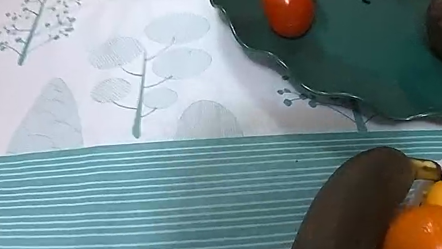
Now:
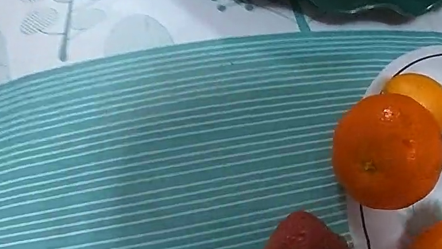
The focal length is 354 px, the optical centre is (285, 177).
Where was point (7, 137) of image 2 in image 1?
[78, 202]
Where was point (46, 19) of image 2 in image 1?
[118, 90]
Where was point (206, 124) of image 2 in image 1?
[270, 217]
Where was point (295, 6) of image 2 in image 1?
[355, 107]
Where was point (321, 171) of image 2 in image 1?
out of view
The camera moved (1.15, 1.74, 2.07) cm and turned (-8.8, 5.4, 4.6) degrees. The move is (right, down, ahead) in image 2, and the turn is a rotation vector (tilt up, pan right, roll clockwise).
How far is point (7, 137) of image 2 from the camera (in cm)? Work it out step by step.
Match in image 1: (78, 202)
Lens distortion: too large to triangulate
Estimated depth ≈ 12.8 cm
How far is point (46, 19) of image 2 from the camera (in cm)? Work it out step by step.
Match in image 1: (118, 90)
Lens distortion: too large to triangulate
Estimated depth ≈ 15.0 cm
